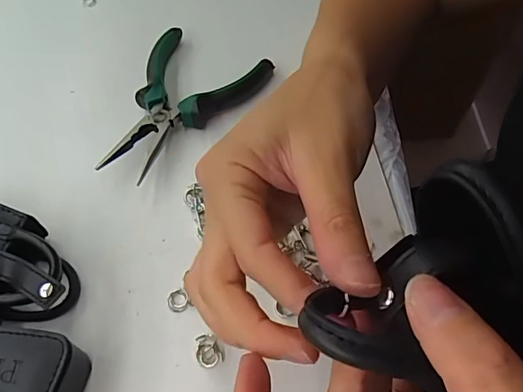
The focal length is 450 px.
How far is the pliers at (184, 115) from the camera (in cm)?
34.8
